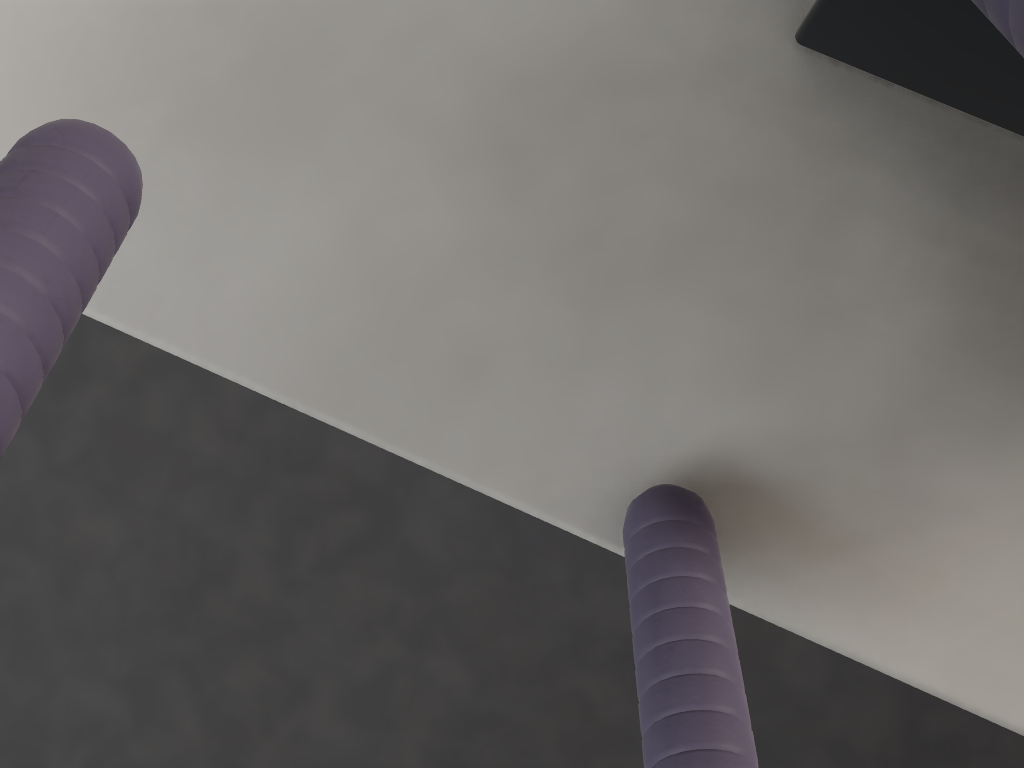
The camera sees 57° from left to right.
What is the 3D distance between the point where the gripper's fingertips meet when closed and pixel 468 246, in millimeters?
49

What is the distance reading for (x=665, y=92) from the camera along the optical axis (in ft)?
0.606

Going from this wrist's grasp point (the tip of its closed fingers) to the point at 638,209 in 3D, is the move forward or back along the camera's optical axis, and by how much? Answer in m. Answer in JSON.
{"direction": "forward", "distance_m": 0.046}

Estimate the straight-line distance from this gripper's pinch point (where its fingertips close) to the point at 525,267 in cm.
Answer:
4.6

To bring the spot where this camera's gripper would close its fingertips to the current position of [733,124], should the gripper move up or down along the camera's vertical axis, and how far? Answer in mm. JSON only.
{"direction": "up", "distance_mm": 27}

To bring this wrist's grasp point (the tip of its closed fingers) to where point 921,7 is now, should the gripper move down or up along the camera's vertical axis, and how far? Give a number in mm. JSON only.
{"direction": "up", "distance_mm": 37}

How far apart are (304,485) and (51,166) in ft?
2.765

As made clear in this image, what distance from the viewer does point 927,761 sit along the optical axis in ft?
2.940

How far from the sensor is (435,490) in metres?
0.926

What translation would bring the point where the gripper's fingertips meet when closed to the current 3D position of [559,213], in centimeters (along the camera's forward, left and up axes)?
(4.6, -0.3, 1.0)

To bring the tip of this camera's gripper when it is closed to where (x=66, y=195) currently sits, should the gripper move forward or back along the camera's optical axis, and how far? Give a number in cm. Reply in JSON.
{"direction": "back", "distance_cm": 2.7}

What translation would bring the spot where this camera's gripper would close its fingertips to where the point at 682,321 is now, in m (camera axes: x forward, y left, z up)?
(0.045, -0.027, -0.012)

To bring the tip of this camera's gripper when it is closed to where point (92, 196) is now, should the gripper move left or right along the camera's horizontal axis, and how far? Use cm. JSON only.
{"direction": "left", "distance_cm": 5.8}

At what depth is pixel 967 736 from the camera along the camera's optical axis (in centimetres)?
89.5

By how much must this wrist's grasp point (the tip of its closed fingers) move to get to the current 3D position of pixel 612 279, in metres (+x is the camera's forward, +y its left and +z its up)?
(0.045, -0.014, -0.004)

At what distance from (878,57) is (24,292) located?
0.150 meters

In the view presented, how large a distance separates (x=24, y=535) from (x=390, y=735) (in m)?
0.420

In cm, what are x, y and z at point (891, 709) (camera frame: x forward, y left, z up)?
(89.9, -36.4, -31.2)

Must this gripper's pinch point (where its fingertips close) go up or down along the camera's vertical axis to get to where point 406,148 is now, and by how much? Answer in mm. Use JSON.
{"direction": "up", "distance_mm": 23}

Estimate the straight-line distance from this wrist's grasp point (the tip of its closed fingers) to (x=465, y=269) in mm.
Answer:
49
